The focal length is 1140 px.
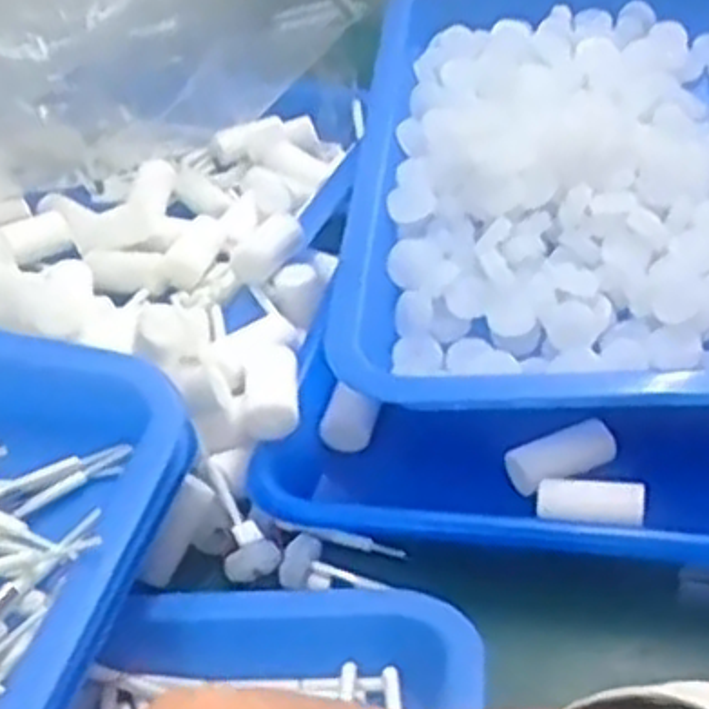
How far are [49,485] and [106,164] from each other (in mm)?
323

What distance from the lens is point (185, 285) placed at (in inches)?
22.61

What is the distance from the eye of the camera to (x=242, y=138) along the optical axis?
0.664m

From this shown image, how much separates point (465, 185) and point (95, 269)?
18.6 cm

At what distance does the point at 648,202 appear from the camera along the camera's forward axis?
0.492 meters

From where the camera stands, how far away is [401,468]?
0.478 metres

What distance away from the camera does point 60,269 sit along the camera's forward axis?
56.5 cm

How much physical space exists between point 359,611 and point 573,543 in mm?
85

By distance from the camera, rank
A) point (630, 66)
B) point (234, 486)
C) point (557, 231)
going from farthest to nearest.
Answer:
point (630, 66)
point (557, 231)
point (234, 486)

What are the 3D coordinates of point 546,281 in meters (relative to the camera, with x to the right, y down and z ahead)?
(0.080, -0.030, 0.473)

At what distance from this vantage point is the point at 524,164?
51.1 cm

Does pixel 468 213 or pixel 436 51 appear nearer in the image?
pixel 468 213

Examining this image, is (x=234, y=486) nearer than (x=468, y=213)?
Yes

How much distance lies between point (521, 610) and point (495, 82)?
0.914 ft

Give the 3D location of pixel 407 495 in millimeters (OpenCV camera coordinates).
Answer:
(22, 60, 480)

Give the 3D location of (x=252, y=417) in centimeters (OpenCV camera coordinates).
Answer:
(-3.8, 2.5, 44.6)

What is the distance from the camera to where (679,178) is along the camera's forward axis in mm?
503

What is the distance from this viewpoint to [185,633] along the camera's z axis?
1.264 feet

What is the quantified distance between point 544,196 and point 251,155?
21.2 cm

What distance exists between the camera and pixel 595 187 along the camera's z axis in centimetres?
50.3

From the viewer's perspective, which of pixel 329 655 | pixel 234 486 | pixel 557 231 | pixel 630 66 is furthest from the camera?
pixel 630 66

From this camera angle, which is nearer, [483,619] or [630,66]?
[483,619]

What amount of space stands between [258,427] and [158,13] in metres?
0.299
